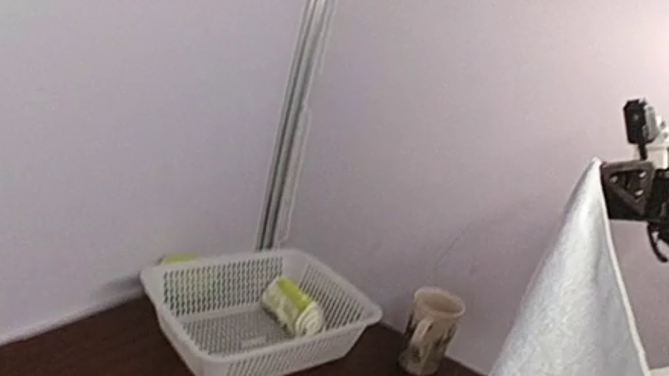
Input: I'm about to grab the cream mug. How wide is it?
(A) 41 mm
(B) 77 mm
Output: (B)
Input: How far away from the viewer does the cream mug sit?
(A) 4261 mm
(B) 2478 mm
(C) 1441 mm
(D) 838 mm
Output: (D)
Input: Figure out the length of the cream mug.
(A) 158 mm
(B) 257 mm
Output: (A)
